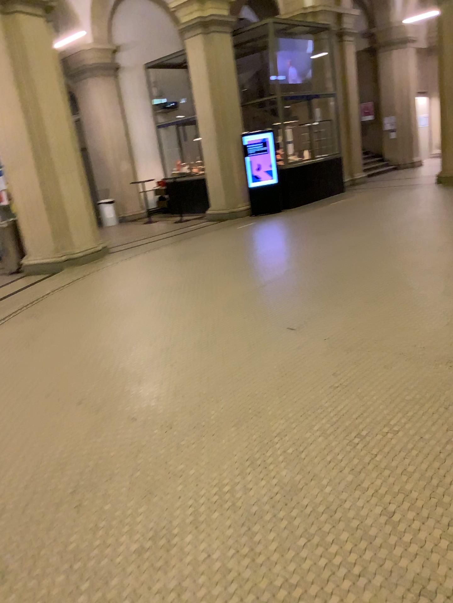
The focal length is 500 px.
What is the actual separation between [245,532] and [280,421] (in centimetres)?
85

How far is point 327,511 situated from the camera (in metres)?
2.06

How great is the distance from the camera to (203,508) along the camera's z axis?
220 centimetres

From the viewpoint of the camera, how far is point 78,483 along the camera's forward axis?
2.53 metres

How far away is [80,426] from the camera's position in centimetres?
311

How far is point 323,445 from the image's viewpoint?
8.25ft

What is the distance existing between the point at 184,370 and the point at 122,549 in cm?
173

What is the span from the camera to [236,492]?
2.27m

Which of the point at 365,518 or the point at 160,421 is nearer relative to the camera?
the point at 365,518

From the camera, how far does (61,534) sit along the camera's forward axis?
218cm

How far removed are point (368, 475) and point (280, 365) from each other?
1343 millimetres

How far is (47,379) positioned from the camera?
391cm

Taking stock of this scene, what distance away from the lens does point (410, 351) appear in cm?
339

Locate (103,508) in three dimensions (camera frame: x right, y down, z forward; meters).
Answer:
(-0.56, 0.98, 2.30)

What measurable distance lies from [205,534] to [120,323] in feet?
10.3

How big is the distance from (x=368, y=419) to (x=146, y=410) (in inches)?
53.7

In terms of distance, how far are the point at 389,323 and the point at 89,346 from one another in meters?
2.56

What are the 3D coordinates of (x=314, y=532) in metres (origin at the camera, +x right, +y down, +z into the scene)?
(0.35, 0.93, 1.96)

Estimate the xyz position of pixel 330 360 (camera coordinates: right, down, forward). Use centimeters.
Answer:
(72, 45, 346)
